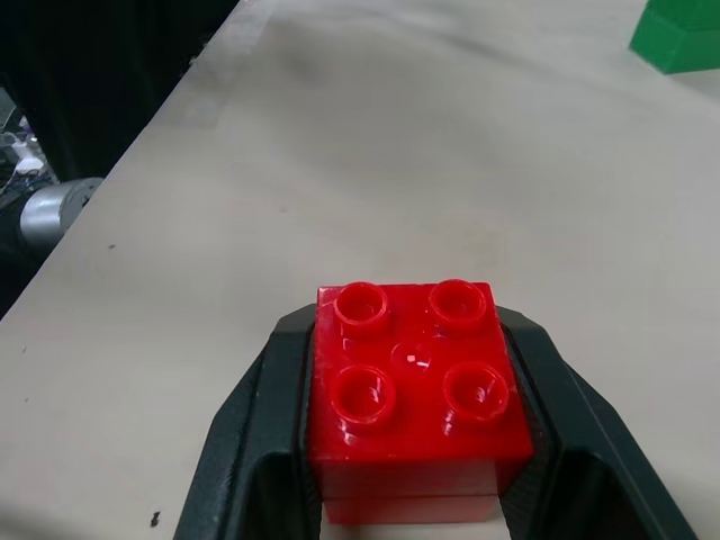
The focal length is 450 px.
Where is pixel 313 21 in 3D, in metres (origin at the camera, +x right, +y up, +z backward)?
(-0.023, 0.132, -0.239)

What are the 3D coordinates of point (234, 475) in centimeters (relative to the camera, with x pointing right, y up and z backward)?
(-1.5, -2.6, -5.7)

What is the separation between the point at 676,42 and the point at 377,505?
0.733 ft

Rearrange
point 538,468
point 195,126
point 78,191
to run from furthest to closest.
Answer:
point 78,191
point 195,126
point 538,468

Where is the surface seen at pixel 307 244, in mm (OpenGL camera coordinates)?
(-14, 7, -130)

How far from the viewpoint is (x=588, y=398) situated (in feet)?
0.215

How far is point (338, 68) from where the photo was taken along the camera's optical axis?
204 millimetres

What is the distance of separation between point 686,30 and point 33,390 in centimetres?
26.0

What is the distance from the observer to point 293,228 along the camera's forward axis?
134 mm

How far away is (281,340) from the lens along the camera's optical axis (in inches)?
3.02

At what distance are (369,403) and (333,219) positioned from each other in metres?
0.080

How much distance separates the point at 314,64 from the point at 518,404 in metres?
0.186

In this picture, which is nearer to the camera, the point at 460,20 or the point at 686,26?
the point at 686,26

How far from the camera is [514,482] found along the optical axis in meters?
0.067

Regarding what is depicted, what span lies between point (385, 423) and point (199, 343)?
6.2cm

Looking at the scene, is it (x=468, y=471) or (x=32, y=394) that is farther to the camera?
(x=32, y=394)

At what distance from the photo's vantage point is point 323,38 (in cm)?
22.4

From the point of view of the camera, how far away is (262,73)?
202 mm

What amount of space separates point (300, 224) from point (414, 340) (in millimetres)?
73

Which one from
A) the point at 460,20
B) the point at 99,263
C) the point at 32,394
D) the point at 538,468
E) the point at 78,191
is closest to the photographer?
the point at 538,468

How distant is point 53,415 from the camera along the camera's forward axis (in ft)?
0.319

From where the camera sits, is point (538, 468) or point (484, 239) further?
point (484, 239)

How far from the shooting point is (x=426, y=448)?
61 mm
